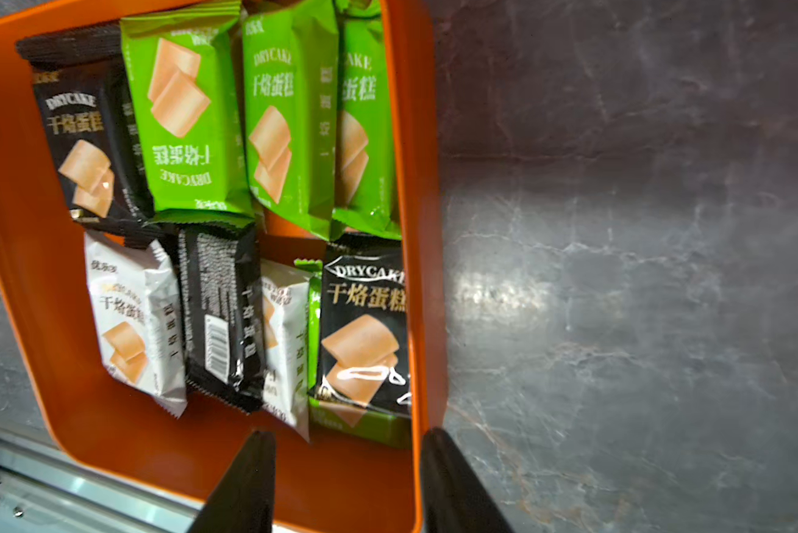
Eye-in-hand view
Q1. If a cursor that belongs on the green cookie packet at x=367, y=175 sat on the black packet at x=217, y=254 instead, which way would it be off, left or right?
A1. left

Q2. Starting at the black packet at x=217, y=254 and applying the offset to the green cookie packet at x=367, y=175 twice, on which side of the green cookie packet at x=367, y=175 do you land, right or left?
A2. right

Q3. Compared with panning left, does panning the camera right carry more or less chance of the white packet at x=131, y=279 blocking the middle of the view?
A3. less

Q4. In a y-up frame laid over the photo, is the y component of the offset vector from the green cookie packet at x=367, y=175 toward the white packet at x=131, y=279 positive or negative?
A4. negative

